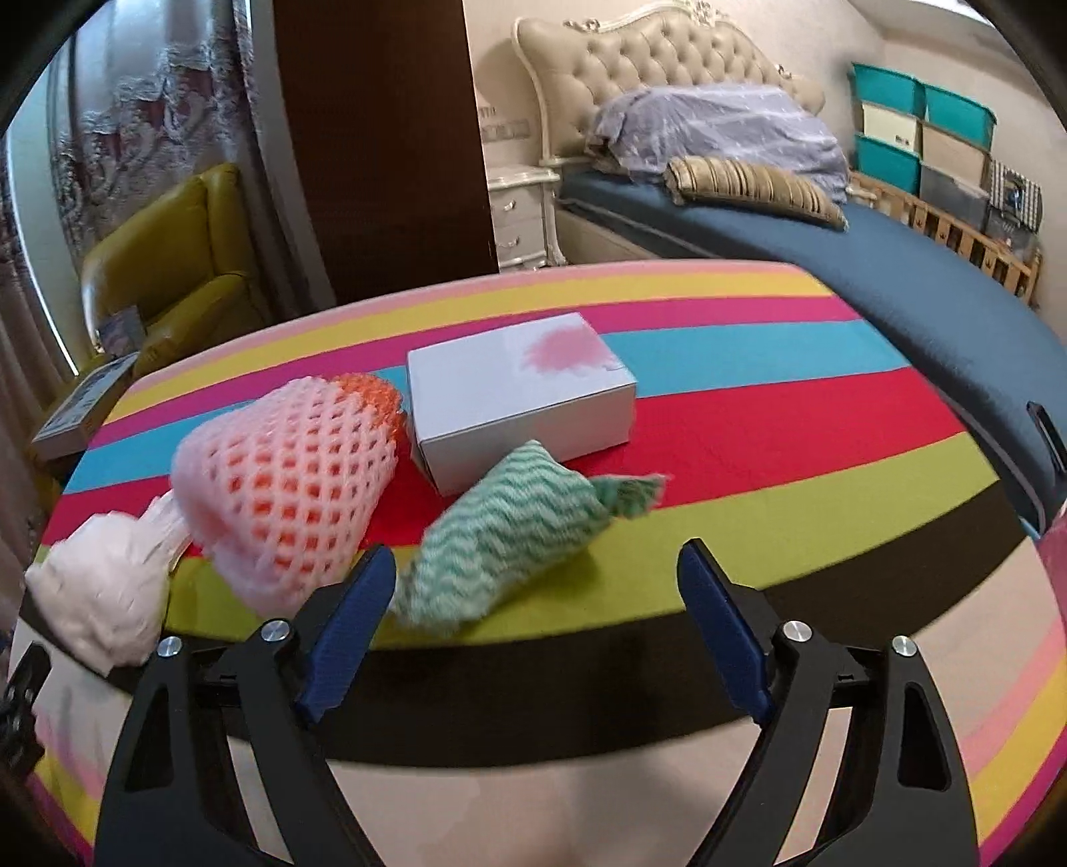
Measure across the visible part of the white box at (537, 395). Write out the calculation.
Actual size ~ 8.7 cm
Edges: (411, 428), (630, 372)
Apparent size = sqrt((630 - 411)**2 + (428 - 372)**2) = 226 px
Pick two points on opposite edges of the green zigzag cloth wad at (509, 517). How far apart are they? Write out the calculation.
Actual size ~ 3.6 cm
Edges: (483, 476), (545, 572)
Apparent size = sqrt((545 - 483)**2 + (572 - 476)**2) = 114 px
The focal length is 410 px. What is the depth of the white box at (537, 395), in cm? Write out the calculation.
Distance = focal length * actual size / apparent size = 410 * 8.7 / 226 = 15.8 cm
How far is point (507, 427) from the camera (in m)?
0.15
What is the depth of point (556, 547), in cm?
12.3
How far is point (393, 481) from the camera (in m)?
0.18
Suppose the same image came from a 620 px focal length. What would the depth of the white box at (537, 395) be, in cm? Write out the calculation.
Distance = focal length * actual size / apparent size = 620 * 8.7 / 226 = 23.9 cm
